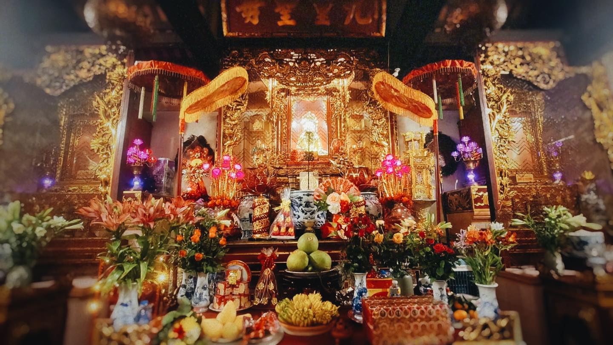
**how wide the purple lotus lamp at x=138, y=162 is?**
Probably around 30.7 cm.

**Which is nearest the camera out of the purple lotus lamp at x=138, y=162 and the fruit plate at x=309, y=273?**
The fruit plate is closer.

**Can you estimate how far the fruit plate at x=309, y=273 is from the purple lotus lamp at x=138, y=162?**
They're about 247.2 cm apart.

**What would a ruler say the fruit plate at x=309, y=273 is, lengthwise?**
I'd guess 30.7 cm.

